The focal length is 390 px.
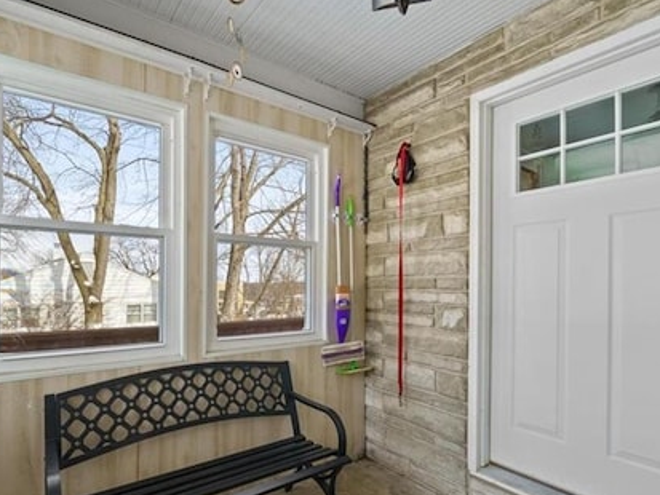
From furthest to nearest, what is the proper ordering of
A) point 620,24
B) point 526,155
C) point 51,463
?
point 526,155
point 620,24
point 51,463

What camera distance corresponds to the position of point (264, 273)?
247cm

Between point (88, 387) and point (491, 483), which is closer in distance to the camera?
point (88, 387)

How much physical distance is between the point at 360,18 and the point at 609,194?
1.47 m

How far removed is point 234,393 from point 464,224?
1619 millimetres

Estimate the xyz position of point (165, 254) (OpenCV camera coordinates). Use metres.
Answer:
(-0.88, 0.04, 1.99)

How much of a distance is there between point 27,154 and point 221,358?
4.46 ft

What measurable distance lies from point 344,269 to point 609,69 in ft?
5.51

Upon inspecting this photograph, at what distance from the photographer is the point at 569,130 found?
214cm

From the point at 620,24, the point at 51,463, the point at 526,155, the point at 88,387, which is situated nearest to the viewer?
the point at 51,463

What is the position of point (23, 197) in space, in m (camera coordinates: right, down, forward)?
(-1.36, -0.22, 1.61)

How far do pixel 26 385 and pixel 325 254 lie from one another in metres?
1.81

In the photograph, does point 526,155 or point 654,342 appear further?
point 526,155

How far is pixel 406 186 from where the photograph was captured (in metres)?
2.71

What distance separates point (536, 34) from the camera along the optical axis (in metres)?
2.19

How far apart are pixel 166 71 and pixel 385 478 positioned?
107 inches

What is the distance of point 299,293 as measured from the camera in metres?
2.63

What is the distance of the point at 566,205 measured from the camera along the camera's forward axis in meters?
2.09

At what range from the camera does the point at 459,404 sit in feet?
7.52

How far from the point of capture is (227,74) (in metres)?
2.18

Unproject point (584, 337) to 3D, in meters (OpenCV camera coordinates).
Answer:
(1.18, 0.44, 1.98)

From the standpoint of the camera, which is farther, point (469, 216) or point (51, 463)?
point (469, 216)

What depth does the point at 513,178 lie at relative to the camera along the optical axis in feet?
7.53
